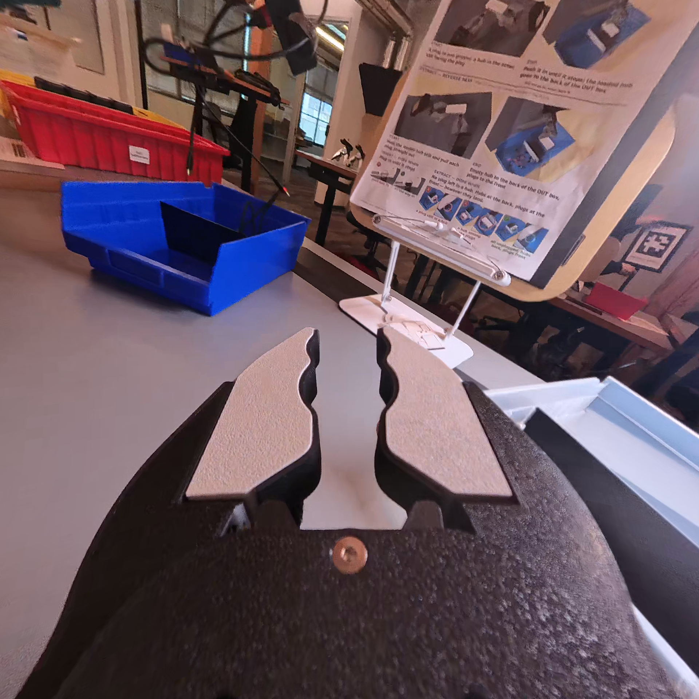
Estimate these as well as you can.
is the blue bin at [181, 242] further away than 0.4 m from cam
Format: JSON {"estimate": true}
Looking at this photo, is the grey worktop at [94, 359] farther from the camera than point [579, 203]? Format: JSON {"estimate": false}
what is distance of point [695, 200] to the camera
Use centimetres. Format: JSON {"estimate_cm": 206.0}
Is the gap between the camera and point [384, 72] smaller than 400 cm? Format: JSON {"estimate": true}
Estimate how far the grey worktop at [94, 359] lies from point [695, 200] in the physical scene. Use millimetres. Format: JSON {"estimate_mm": 3383}
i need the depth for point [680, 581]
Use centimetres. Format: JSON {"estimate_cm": 21.0}
